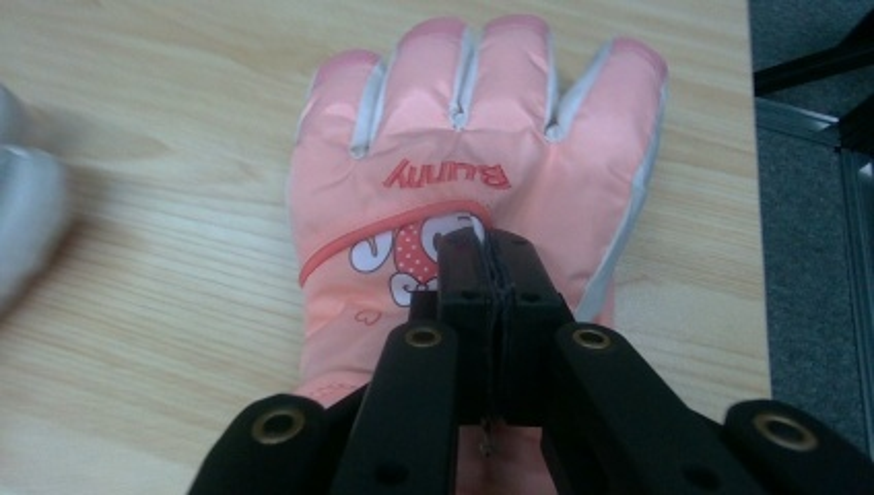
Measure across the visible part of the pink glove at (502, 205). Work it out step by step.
True size ~ 10.5 cm
Edges: (292, 215), (642, 200)
Size in pixels = sqrt((642 - 292)**2 + (215 - 200)**2) = 350 px
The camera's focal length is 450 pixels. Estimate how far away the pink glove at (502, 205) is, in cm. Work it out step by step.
Distance from the camera = focal length * true size / size in pixels = 450 * 10.5 / 350 = 13.5 cm
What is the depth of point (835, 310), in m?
0.824
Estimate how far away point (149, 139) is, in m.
0.169
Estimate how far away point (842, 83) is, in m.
1.077
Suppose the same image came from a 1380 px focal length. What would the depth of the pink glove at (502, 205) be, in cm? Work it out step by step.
Distance from the camera = focal length * true size / size in pixels = 1380 * 10.5 / 350 = 41.4 cm
